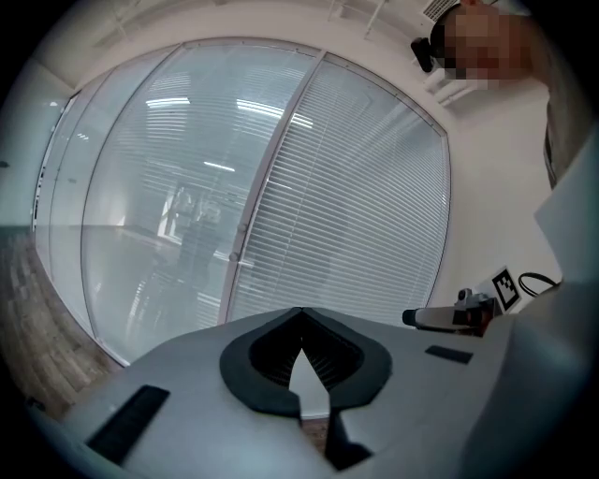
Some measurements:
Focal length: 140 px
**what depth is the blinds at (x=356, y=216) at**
56.5 centimeters

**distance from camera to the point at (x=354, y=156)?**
55.1 centimeters

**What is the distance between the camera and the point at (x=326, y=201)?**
54.4 centimeters

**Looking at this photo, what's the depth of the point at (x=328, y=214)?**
54.8 centimeters

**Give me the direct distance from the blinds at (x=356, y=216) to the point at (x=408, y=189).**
37.0 centimeters

